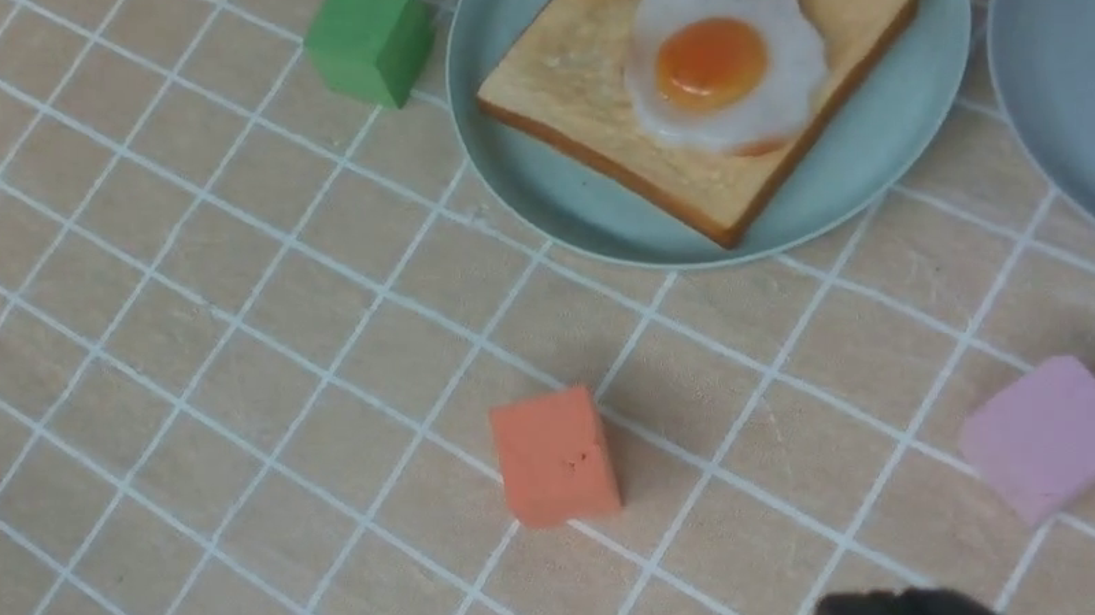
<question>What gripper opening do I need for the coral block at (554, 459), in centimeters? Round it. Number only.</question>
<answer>3</answer>
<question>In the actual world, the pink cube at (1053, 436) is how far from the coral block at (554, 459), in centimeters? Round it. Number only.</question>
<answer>15</answer>
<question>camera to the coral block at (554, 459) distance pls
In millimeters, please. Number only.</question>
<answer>407</answer>
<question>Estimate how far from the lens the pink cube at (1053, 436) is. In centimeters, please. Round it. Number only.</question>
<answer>37</answer>
